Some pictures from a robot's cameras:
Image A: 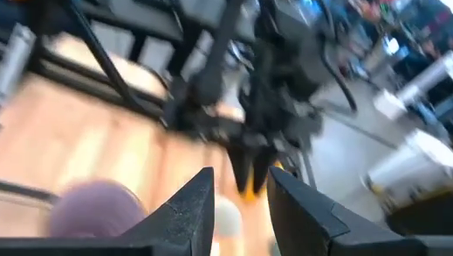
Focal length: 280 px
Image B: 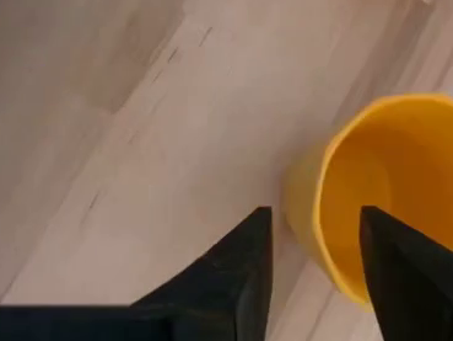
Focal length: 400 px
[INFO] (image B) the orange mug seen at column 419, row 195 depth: 0.2 m
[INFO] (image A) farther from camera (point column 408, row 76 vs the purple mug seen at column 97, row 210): point column 408, row 76
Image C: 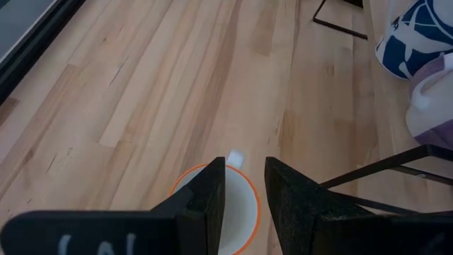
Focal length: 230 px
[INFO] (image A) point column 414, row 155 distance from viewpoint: 2.6 m
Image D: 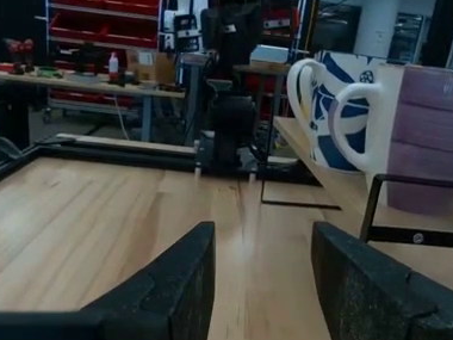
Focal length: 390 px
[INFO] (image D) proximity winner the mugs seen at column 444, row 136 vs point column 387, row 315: point column 387, row 315
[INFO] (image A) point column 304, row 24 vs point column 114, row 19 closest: point column 304, row 24
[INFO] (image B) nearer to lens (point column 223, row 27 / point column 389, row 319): point column 389, row 319
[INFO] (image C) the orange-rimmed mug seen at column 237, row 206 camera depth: 0.2 m
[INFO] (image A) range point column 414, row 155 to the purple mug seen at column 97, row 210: 2.9 m
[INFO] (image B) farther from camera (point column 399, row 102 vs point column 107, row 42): point column 107, row 42
